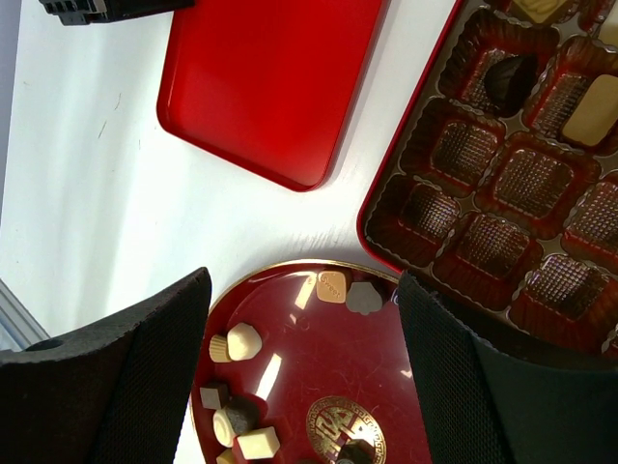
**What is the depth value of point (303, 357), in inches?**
12.3

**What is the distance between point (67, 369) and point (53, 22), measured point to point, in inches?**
20.5

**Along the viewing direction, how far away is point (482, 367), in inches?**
3.0

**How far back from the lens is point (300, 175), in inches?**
11.5

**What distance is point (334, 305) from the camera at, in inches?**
11.4

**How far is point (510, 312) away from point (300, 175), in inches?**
6.7

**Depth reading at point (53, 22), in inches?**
16.9

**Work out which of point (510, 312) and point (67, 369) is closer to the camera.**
point (67, 369)

